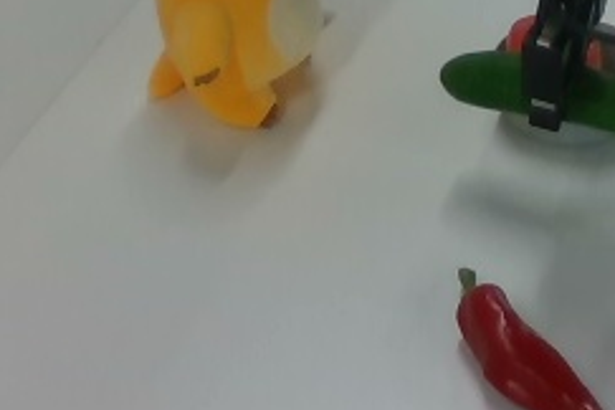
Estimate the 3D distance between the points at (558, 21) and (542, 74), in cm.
3.6
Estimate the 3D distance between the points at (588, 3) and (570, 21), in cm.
2.3
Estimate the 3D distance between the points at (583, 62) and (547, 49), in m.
0.12
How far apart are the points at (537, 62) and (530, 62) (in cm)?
0.5
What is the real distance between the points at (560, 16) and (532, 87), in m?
0.06
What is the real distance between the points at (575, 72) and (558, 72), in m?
0.11
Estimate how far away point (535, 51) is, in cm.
96.7
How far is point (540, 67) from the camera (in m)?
0.98
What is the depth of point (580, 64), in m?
1.07
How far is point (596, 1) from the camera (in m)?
0.99
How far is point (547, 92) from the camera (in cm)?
99.9
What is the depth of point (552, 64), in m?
0.97
